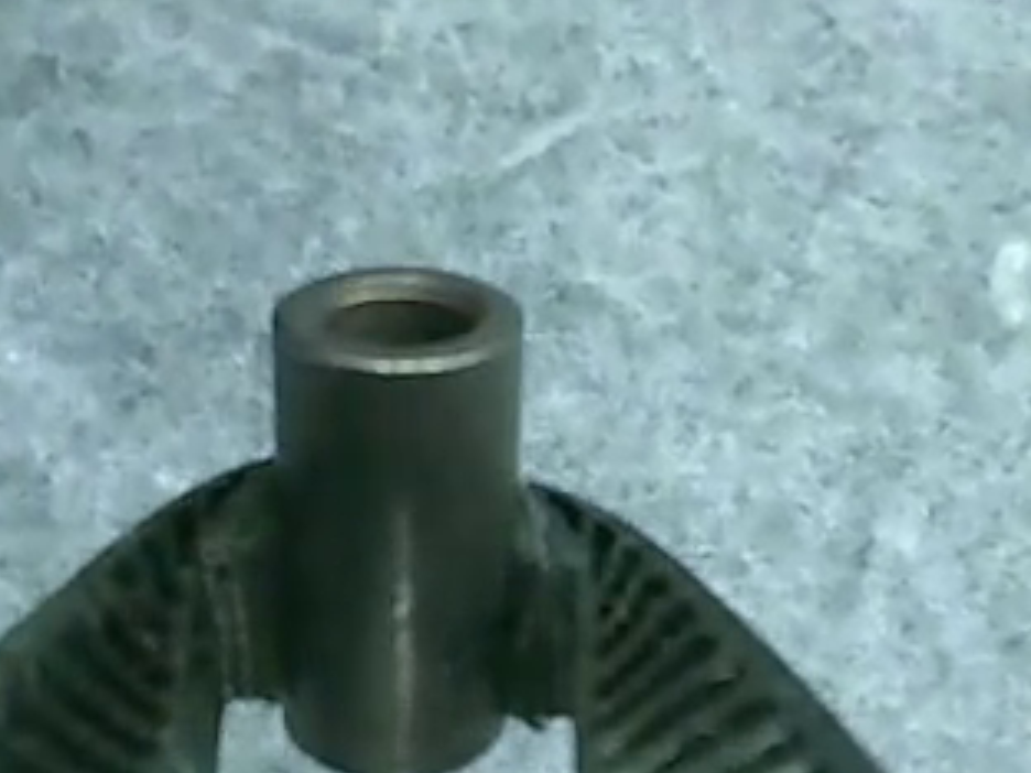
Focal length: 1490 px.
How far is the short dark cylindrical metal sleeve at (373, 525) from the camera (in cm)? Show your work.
Actual size ≈ 1.8 cm
Edges: (282, 525), (523, 525)
Size in pixels = 523 - 282 = 241 px
Depth = focal length × actual size / size in pixels = 1490 × 1.8 / 241 = 11.1 cm
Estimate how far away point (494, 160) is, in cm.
16.1
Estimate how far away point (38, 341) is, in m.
0.155
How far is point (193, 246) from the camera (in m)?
0.157
